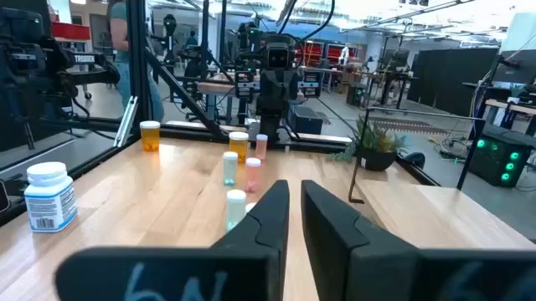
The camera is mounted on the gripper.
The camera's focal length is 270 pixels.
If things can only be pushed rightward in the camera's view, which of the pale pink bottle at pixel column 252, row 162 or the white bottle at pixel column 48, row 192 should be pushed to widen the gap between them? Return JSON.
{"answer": "the pale pink bottle"}
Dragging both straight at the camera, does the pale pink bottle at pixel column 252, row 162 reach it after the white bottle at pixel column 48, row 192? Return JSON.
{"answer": "yes"}
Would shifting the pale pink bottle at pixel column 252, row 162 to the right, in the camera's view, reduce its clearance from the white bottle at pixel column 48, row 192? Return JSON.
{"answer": "no"}
